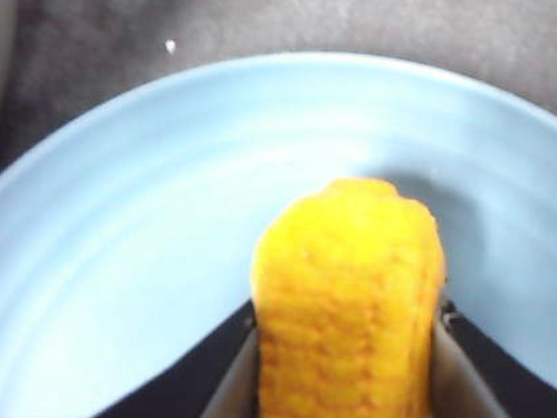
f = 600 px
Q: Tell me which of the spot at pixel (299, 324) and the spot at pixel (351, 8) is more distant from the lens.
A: spot at pixel (351, 8)
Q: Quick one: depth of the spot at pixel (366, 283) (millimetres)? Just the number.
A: 110
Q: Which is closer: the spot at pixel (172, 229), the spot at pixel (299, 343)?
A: spot at pixel (299, 343)
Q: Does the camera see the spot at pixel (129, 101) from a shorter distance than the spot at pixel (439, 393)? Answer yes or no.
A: No
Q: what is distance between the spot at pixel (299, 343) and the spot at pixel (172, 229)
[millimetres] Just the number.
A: 60
